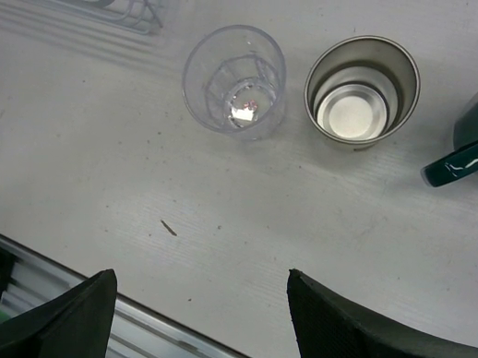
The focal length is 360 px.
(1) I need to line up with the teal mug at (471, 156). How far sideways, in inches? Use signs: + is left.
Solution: -6.7
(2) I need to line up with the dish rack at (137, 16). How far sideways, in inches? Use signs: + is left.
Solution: 2.8
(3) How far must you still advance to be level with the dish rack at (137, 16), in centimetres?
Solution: 35.0
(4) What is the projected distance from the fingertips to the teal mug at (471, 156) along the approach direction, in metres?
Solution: 0.097
